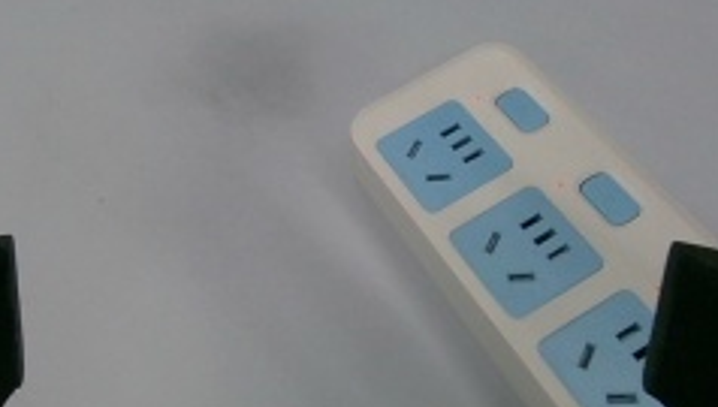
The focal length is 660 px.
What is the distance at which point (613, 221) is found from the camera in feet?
0.697

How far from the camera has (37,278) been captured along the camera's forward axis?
24.0 centimetres

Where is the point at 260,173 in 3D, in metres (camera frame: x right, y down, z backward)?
(-0.039, -0.012, -0.258)

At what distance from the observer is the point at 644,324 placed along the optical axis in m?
0.197

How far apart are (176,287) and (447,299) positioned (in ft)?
0.320

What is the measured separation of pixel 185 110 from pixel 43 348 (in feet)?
0.370

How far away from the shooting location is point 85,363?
224 mm

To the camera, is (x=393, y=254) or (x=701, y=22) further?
(x=701, y=22)

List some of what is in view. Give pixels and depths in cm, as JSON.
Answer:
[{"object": "power strip", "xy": [535, 254], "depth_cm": 20.8}]

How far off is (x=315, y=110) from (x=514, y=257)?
106 mm

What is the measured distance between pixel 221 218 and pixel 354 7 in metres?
0.117

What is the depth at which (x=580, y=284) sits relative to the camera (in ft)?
0.667

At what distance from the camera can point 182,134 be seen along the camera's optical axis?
0.882 ft

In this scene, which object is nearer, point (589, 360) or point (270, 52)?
point (589, 360)

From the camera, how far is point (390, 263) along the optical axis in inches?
9.37

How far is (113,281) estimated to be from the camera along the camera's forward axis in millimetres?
239

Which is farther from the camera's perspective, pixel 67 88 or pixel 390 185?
pixel 67 88

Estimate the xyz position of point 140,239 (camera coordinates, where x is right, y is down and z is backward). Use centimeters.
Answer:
(-8.5, 1.4, -24.7)
